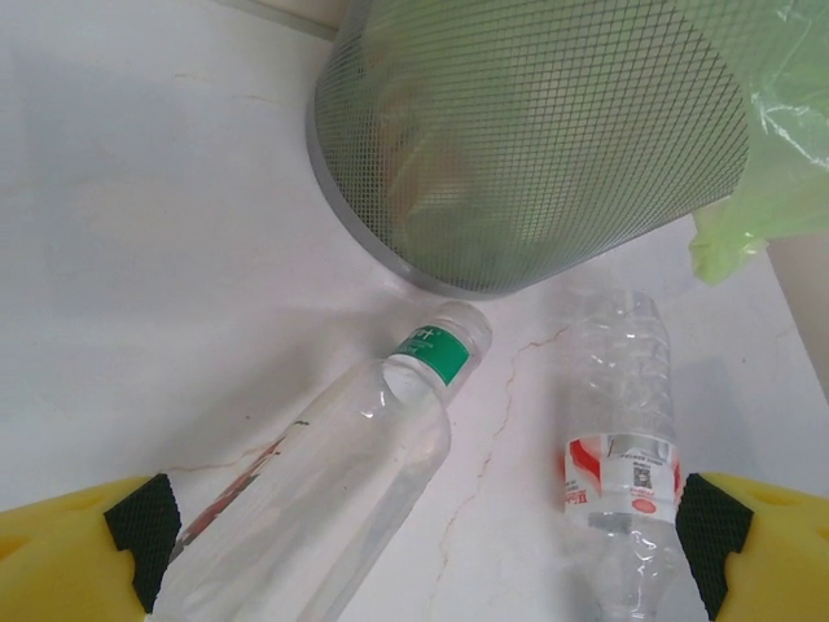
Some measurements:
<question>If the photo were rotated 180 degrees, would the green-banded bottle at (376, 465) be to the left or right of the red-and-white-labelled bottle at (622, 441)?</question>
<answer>right</answer>
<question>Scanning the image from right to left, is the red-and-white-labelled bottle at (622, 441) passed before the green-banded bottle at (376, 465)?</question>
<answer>yes</answer>
